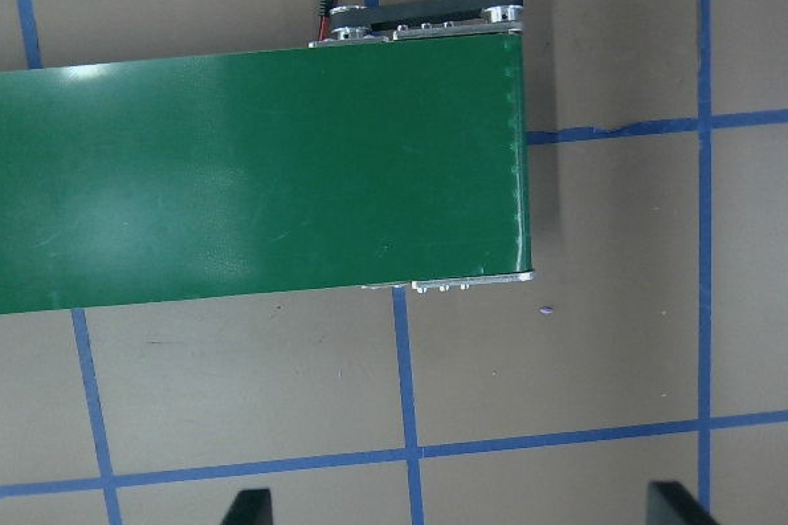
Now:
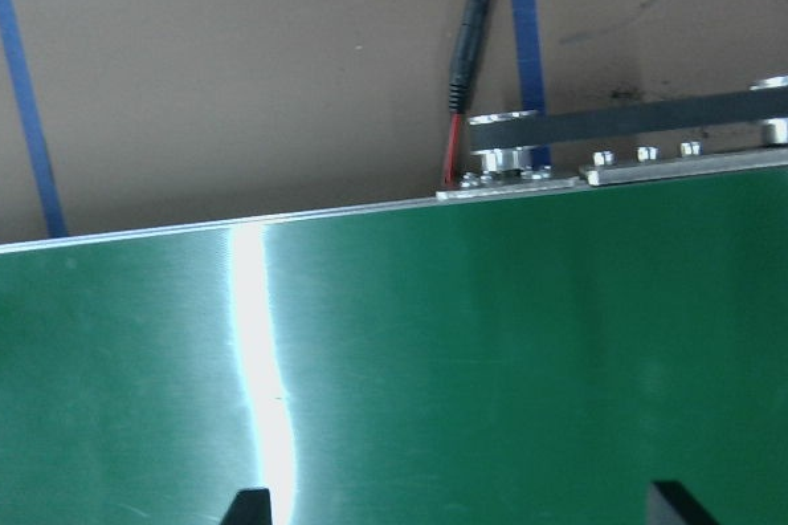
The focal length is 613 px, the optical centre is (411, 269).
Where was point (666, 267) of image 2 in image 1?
[435, 88]
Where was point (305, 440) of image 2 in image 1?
[224, 197]
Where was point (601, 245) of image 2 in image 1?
[400, 75]
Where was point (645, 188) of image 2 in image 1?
[422, 43]
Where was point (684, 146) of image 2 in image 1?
[445, 23]
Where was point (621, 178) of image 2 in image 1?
[408, 36]
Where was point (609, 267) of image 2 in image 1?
[405, 87]
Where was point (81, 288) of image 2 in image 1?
[79, 95]
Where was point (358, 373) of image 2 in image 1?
[259, 152]
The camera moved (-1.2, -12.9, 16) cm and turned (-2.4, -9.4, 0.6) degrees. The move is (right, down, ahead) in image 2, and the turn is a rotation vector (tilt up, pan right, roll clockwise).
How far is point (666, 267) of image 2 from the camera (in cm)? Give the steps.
Same point in image 1: (435, 88)
Lens distortion: small
Corrected for the turn = (435, 88) rotated by (2.4, 9.4, -0.6) degrees = (536, 55)
Disparity in y = 55 - 267 = -212 px
Pixels from centre = 55 - 269 = -214 px
Depth = (focal length × move down - pixels from centre × move ahead) / disparity = (613 × (-12.9) - (-214) × 16) / (-212) = (-7907.7 - (-3424)) / (-212) = -4483.7 / (-212) = 21.1 cm
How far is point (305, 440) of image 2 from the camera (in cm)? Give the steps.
Same point in image 1: (224, 197)
Lens distortion: small
Corrected for the turn = (224, 197) rotated by (2.4, 9.4, -0.6) degrees = (328, 175)
Disparity in y = 175 - 440 = -265 px
Pixels from centre = 175 - 269 = -94 px
Depth = (focal length × move down - pixels from centre × move ahead) / disparity = (613 × (-12.9) - (-94) × 16) / (-265) = (-7907.7 - (-1504)) / (-265) = -6403.7 / (-265) = 24.2 cm
